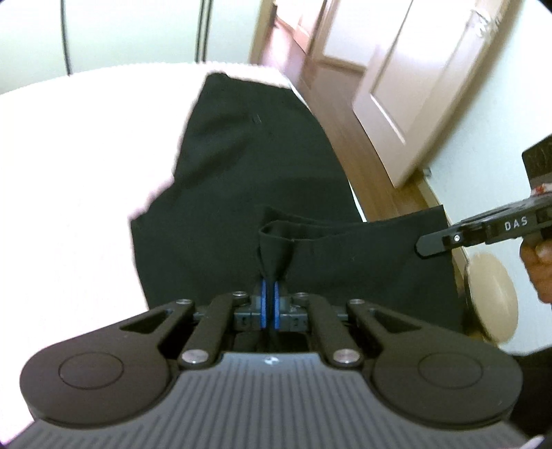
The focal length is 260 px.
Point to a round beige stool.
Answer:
[493,297]

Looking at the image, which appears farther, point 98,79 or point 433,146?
point 433,146

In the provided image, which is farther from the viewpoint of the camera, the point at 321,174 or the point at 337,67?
the point at 337,67

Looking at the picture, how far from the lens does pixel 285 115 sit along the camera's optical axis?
40.6 cm

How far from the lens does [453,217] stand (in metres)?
1.147

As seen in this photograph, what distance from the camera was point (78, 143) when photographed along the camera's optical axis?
1.010ft

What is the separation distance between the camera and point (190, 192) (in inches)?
11.40

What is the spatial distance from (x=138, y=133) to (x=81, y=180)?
11.9cm

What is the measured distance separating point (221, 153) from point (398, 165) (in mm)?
1290

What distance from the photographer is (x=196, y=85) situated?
0.457 meters

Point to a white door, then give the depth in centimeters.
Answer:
(414, 86), 113.6 centimeters

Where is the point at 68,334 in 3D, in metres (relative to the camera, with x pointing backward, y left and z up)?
(-0.172, 0.203, -0.103)

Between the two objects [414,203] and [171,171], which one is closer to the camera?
[171,171]

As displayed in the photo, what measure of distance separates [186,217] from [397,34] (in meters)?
1.798

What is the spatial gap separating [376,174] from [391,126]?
1.083ft

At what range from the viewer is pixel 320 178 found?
0.337 meters

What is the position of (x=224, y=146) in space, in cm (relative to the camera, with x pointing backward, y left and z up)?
(-33.2, 6.9, 11.1)

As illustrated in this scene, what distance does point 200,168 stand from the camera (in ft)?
1.002

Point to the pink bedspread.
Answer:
(69, 193)

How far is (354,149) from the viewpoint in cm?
149.0
